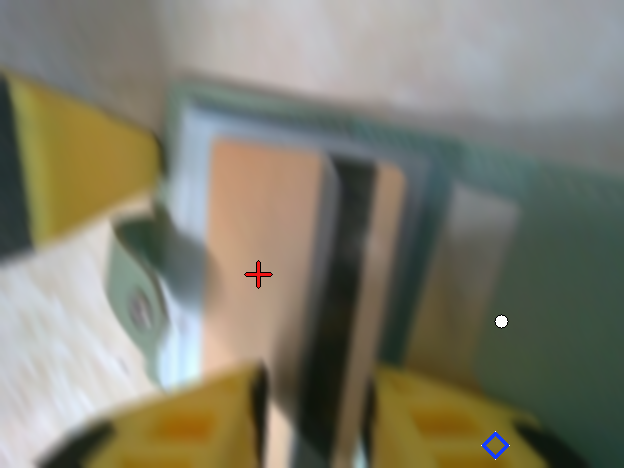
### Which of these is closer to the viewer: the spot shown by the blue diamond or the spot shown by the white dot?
The spot shown by the blue diamond.

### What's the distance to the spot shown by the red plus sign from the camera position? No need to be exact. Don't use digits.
Ten centimetres.

